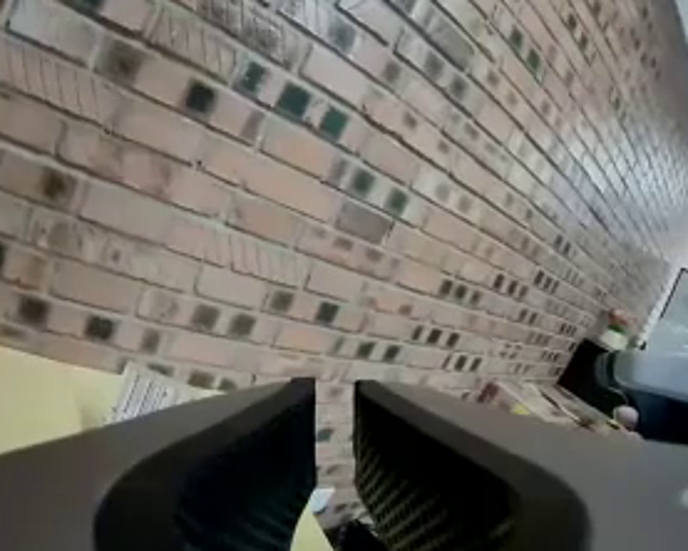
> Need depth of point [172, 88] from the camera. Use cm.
Around 40.7cm.
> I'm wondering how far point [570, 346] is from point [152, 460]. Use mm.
Just about 1726mm.
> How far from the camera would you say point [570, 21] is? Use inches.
Depth: 27.4in.
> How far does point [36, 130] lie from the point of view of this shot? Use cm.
Somewhere near 34.8cm.
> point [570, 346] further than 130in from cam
no
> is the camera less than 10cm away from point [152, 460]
yes
